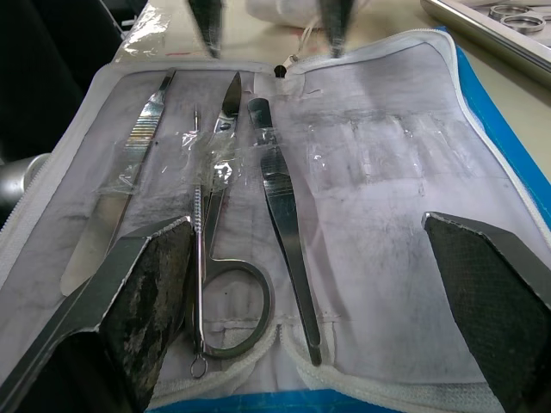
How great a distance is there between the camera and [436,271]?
0.087 m

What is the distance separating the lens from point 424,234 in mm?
94

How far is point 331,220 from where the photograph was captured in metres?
0.101

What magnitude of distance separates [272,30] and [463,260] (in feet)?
0.648

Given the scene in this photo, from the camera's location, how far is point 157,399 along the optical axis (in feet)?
0.238

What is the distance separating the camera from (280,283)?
0.295ft

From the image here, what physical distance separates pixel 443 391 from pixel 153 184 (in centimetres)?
10.3

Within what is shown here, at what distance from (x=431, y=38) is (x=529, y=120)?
0.065 m

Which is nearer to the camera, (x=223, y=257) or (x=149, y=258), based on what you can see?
(x=149, y=258)

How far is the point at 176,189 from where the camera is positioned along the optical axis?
11.6 centimetres

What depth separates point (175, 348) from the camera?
8.0cm

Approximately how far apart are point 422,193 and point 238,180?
0.194 ft

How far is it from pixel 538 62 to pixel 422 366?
15.4 cm

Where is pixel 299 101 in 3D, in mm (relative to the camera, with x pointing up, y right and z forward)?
(43, 10, 147)

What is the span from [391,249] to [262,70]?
115 millimetres

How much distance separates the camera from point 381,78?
0.498 feet

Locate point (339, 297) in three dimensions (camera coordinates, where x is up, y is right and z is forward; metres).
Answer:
(-0.024, 0.016, 0.086)

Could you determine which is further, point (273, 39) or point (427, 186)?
point (273, 39)

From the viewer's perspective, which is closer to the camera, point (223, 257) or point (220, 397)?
point (220, 397)

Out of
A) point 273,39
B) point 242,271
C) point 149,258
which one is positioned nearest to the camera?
point 149,258

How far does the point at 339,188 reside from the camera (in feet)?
0.358

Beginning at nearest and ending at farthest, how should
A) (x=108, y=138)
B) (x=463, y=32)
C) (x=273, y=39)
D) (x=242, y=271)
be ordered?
1. (x=242, y=271)
2. (x=108, y=138)
3. (x=463, y=32)
4. (x=273, y=39)

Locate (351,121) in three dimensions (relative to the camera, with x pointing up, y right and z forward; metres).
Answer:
(0.031, 0.029, 0.132)
